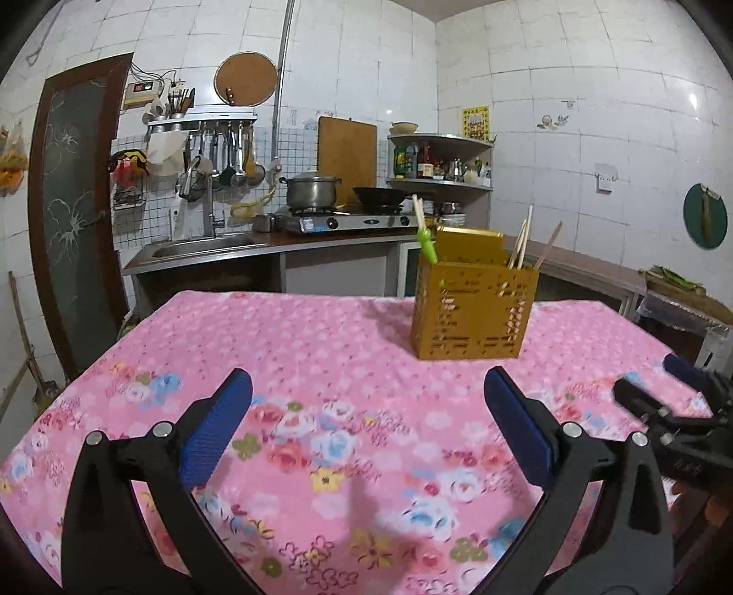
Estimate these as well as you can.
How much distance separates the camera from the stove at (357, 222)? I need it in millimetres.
It's 1252 mm away.
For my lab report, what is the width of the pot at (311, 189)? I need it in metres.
It's about 0.231 m across.
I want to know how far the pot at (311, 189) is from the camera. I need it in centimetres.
120.2 cm, roughly.
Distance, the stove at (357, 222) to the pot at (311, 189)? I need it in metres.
0.259 m
